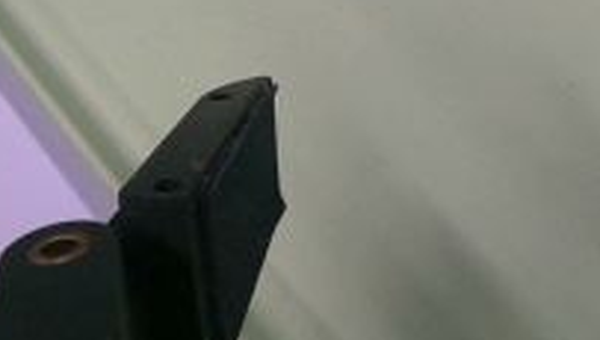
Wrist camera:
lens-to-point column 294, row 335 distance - 14.1 centimeters
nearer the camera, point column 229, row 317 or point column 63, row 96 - point column 229, row 317
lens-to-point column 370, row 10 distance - 16.6 centimeters
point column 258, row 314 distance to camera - 14.4 centimeters
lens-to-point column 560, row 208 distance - 13.9 centimeters
